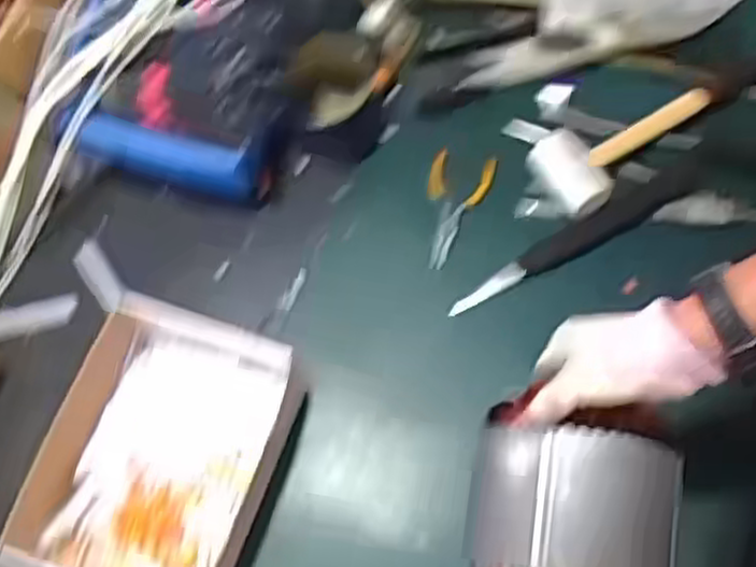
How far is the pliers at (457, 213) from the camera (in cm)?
78.8
